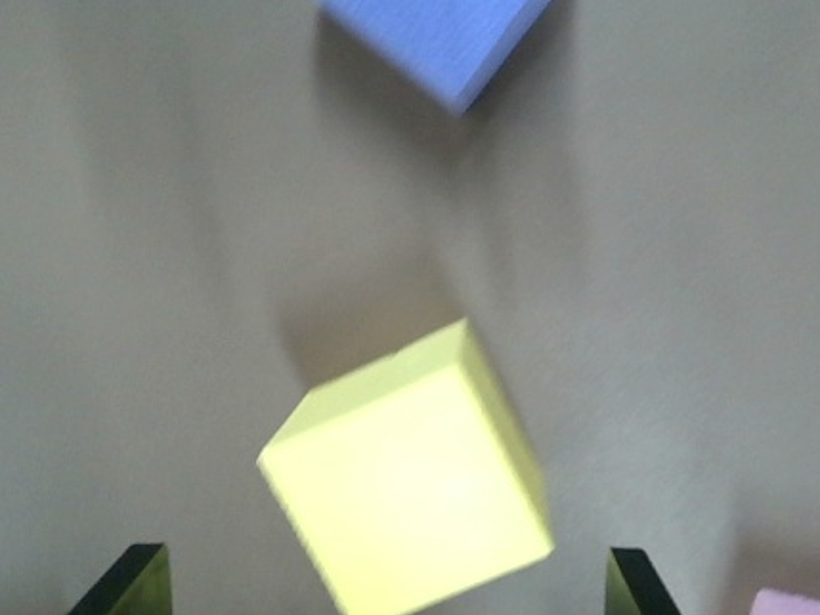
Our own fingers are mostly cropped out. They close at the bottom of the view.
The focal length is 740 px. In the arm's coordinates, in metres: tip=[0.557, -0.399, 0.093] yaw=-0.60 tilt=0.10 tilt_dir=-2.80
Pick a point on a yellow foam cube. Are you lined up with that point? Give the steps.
Yellow foam cube: pixel (404, 474)
Where the gripper would land: (405, 509)
Offset right in the picture ≈ -0.001 m
Offset up in the picture ≈ 0.010 m
Picture right, in the arm's axes = (cos(yaw), sin(yaw)) = (cos(-0.60), sin(-0.60)) = (0.825, -0.565)
Picture up, in the arm's axes = (-sin(yaw), cos(yaw)) = (0.565, 0.825)
Move = offset right × picture right + offset up × picture up = -0.001 × (0.825, -0.565) + 0.010 × (0.565, 0.825) = (0.005, 0.009) m
New position = tip + move = (0.557, -0.399) + (0.005, 0.009) = (0.562, -0.390) m
Length of the move = √(0.005² + 0.009²) = 0.010 m
Lined up (within 0.02 m)? 0.010 < 0.02, so yes
